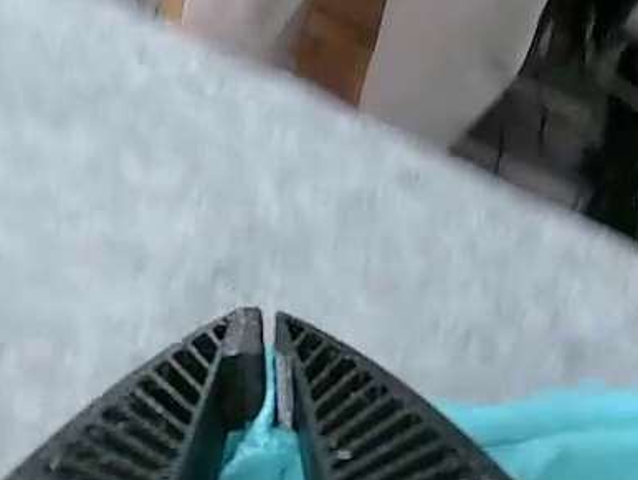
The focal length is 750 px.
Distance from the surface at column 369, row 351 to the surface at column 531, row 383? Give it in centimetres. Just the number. 6.3
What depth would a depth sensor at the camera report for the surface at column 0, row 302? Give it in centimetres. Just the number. 26.0
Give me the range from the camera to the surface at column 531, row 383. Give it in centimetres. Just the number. 29.0
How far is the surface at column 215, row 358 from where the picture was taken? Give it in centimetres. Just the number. 11.6
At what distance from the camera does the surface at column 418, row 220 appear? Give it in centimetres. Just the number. 31.6
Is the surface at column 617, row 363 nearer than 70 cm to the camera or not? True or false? True
